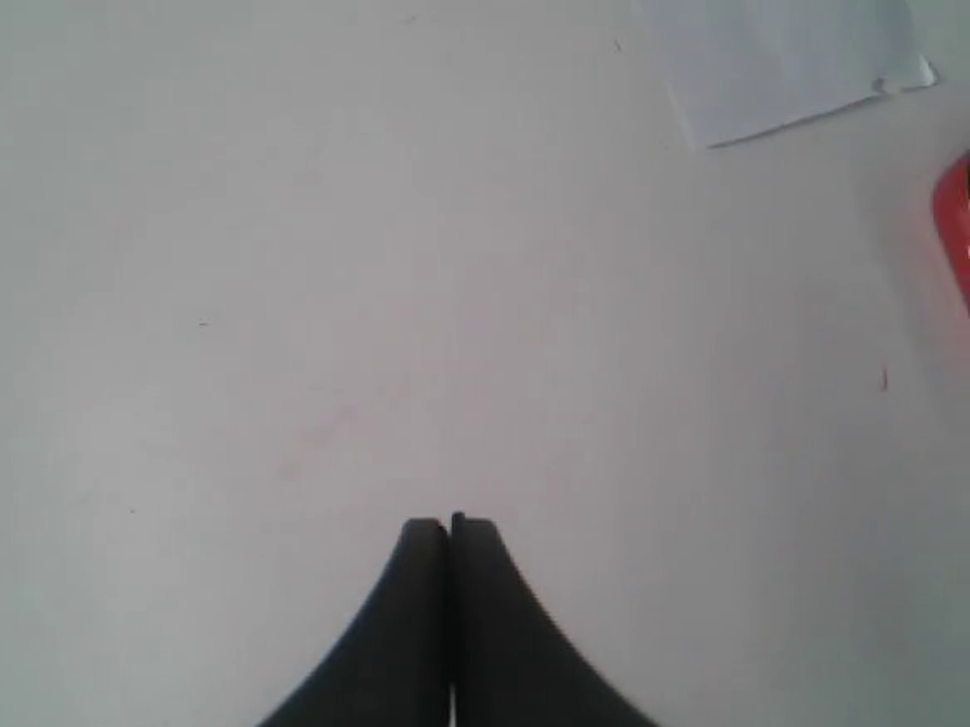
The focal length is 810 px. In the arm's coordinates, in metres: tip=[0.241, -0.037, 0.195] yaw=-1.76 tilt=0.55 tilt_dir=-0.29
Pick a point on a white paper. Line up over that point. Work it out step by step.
White paper: at (754, 65)
Spot straight below the gripper: (408, 539)
Gap right in the picture ≈ 0.145 m
Gap up in the picture ≈ 0.197 m
Picture right, in the arm's axes = (cos(yaw), sin(yaw)) = (cos(-1.76), sin(-1.76)) = (-0.188, -0.982)
Picture up, in the arm's axes = (-sin(yaw), cos(yaw)) = (0.982, -0.188)
Move = gap right · picture right + gap up · picture up = 0.145 · (-0.188, -0.982) + 0.197 · (0.982, -0.188) = (0.166, -0.179) m
Target = tip + move = (0.241, -0.037) + (0.166, -0.179) = (0.407, -0.216) m
Length of the move = √(0.166² + (-0.179)²) = 0.244 m
Lined up before moving (within 0.02 m)? 0.244 ≥ 0.02, so no
